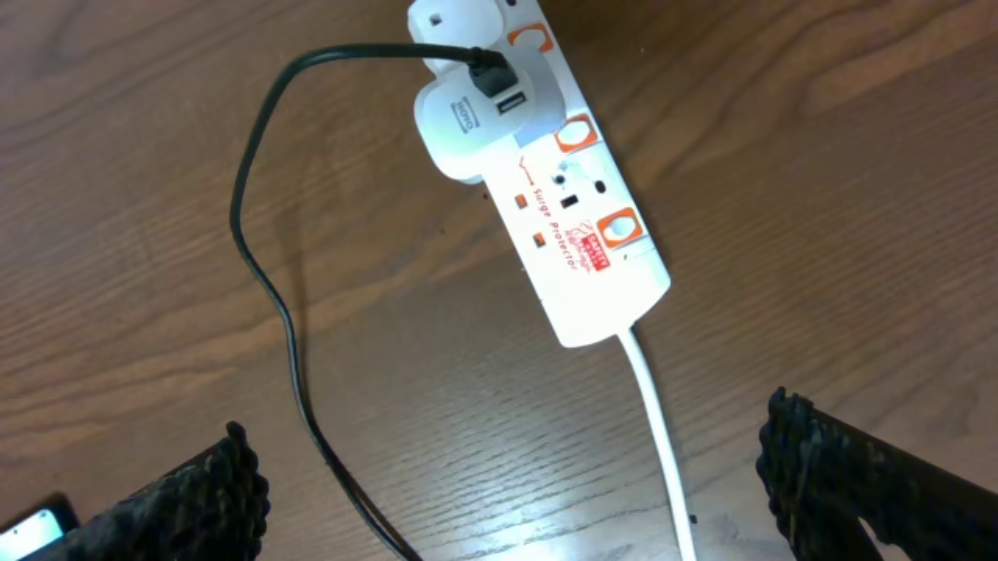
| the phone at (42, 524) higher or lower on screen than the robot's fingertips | lower |
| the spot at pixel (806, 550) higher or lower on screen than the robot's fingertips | lower |
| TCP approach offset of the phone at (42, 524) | 16.6 cm |
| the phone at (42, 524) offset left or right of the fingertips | left 30.6 cm |
